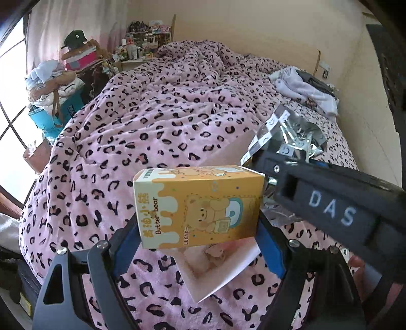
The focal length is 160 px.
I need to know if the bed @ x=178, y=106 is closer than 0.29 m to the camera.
no
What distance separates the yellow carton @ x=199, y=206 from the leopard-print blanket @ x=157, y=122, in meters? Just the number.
0.471
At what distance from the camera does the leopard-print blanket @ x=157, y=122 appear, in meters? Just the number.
0.497
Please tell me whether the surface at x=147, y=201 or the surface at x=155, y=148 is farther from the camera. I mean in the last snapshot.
surface at x=155, y=148
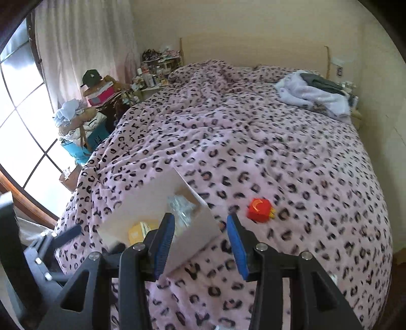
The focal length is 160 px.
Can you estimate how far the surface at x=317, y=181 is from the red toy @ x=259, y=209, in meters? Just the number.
0.256
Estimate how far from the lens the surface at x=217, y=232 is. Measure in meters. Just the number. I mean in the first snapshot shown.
0.092
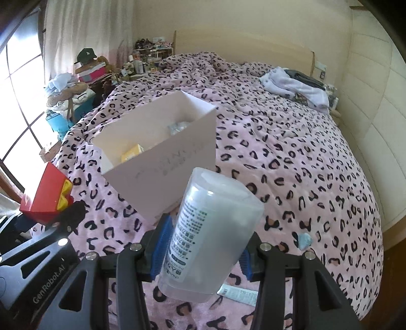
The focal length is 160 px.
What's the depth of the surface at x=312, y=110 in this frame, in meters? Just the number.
0.765
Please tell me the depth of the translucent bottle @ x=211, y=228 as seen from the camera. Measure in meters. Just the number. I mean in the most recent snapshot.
0.068
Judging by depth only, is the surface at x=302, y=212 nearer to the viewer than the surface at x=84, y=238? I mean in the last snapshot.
no
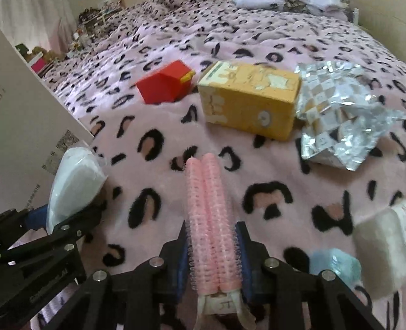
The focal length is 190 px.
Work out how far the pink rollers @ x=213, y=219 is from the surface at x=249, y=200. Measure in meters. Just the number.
0.050
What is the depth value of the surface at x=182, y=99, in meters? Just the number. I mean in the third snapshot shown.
0.284
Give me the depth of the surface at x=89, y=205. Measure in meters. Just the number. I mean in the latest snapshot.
0.144
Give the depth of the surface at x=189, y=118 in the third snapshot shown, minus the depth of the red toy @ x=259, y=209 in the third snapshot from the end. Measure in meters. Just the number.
-0.064
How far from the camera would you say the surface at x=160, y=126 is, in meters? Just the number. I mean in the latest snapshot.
0.192
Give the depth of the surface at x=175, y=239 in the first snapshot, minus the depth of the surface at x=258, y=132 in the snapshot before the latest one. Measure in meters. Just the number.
-0.433
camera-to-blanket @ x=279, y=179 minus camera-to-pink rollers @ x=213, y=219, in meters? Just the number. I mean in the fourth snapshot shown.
0.044
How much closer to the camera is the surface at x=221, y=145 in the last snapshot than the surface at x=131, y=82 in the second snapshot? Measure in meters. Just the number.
1.318
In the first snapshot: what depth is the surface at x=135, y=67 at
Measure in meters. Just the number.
1.241
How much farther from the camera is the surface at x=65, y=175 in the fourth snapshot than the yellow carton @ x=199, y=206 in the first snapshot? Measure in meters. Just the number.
0.034
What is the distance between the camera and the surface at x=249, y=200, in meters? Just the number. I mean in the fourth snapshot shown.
0.139
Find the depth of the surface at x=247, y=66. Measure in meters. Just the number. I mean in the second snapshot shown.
1.244
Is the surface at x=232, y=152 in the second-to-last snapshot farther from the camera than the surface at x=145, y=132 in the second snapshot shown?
no
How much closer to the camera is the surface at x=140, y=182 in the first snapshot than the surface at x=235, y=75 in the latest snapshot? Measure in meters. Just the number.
0.064
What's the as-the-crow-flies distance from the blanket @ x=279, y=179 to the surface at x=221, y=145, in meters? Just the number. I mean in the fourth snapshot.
0.058
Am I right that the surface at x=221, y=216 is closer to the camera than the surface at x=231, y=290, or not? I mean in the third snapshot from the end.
no
